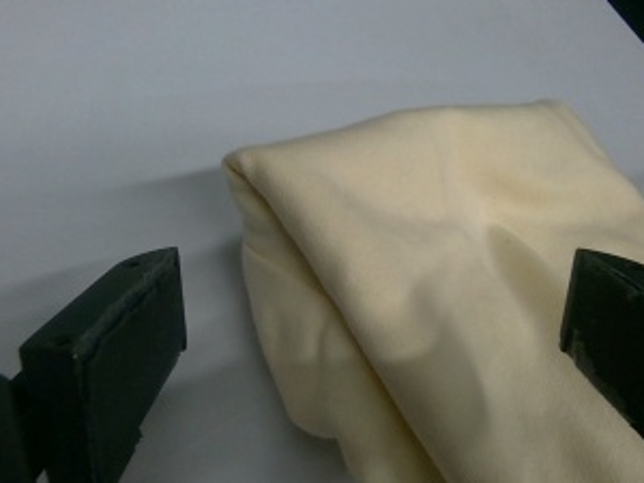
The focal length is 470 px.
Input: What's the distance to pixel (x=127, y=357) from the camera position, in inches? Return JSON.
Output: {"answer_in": 2.8}
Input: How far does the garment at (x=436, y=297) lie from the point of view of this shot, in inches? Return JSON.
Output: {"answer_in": 4.4}
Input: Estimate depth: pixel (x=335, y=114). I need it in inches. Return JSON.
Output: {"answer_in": 7.3}
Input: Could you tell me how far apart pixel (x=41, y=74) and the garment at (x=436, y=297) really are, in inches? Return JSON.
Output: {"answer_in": 5.1}
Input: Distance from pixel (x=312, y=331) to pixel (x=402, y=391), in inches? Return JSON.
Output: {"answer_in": 0.9}
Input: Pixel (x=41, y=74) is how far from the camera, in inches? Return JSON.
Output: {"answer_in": 5.5}
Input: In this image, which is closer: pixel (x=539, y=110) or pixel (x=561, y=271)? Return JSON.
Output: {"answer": "pixel (x=561, y=271)"}
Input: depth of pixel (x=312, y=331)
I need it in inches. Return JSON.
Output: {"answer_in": 4.1}
